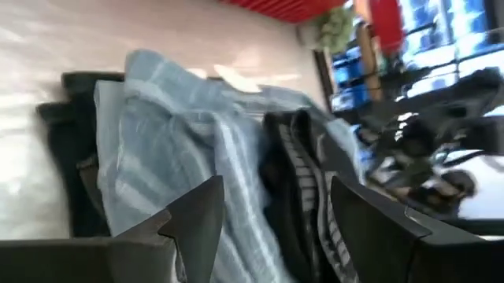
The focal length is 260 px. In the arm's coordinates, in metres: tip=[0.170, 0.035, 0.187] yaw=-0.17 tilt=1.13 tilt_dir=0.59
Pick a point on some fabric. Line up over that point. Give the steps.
Fabric: at (181, 134)
Going straight down, the gripper lands at: (125, 202)
Offset right in the picture ≈ 0.011 m
Offset up in the picture ≈ 0.044 m
Picture right, in the arm's axes = (cos(yaw), sin(yaw)) = (cos(-0.17), sin(-0.17)) = (0.986, -0.169)
Picture up, in the arm's axes = (-sin(yaw), cos(yaw)) = (0.169, 0.986)
Move = offset right × picture right + offset up × picture up = 0.011 × (0.986, -0.169) + 0.044 × (0.169, 0.986) = (0.018, 0.042) m
New position = tip + move = (0.170, 0.035) + (0.018, 0.042) = (0.188, 0.077) m
Length of the move = √(0.018² + 0.042²) = 0.046 m
Lined up before the move (within 0.02 m)? 0.046 ≥ 0.02, so no
